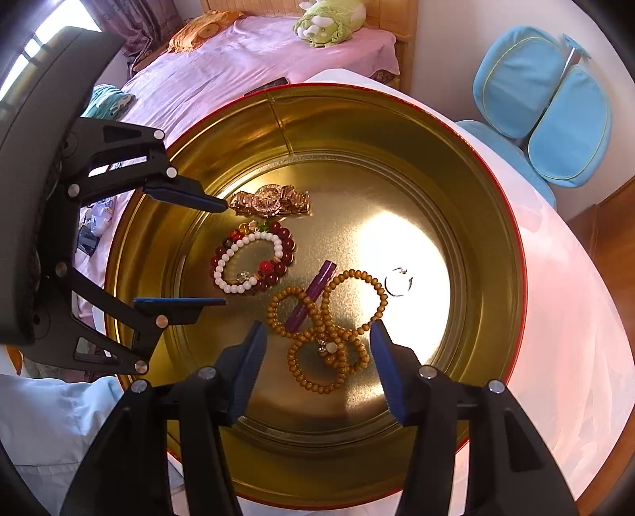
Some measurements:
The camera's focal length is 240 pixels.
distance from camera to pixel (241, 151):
20.0 centimeters.
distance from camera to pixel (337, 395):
15.8 centimeters.
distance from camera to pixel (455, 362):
14.5 centimeters.
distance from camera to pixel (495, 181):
10.1 centimeters.
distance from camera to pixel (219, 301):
14.4 centimeters.
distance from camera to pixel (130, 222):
14.4 centimeters.
